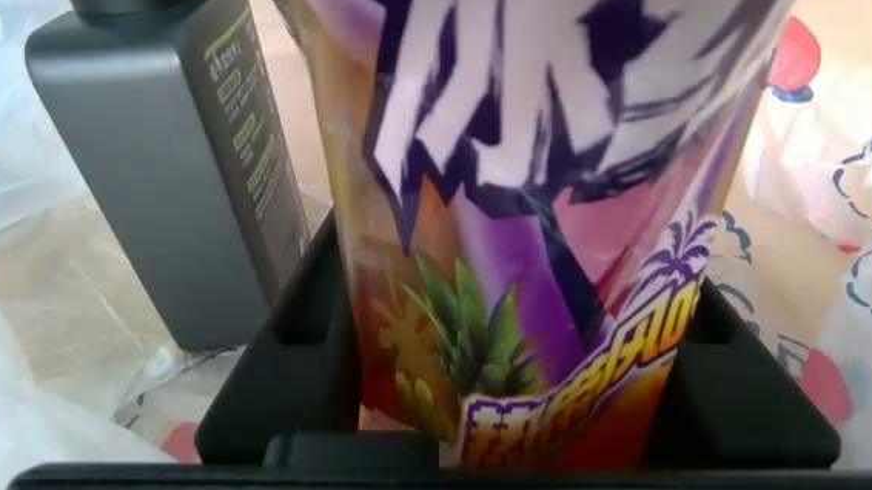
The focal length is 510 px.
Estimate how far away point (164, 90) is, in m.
0.115
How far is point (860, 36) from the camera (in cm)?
13.9
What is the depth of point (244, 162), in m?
0.144
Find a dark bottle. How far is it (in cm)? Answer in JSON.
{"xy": [148, 68], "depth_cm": 11.2}
